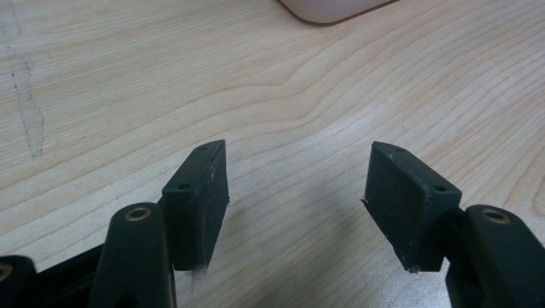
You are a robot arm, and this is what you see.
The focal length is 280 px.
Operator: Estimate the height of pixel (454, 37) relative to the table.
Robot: 0.0 inches
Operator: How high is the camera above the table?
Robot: 4.4 inches
